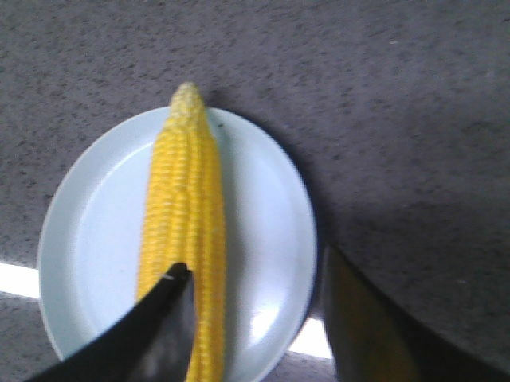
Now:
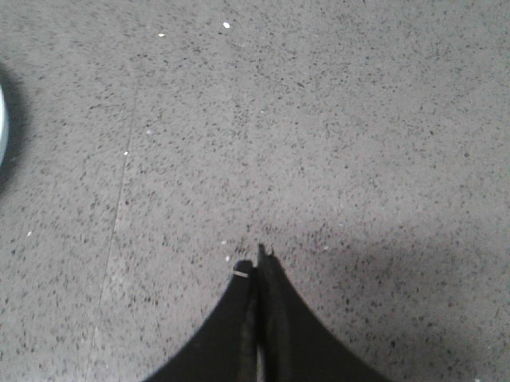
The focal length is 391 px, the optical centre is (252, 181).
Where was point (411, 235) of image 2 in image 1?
out of view
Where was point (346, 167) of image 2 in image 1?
out of view
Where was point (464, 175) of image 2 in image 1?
out of view
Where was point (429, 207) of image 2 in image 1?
out of view
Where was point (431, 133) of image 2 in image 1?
out of view
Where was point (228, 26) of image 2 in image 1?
out of view
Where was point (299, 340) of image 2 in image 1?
on the gripper
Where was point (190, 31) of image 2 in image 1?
out of view
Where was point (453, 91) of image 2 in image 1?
out of view
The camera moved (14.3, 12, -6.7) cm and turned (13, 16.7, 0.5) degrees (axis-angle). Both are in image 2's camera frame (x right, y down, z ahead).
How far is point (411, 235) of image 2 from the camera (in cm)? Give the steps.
Match in image 1: out of view, so can't triangulate
Depth ≈ 25.3 cm
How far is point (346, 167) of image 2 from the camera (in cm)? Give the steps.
Match in image 1: out of view, so can't triangulate
Depth ≈ 27.3 cm
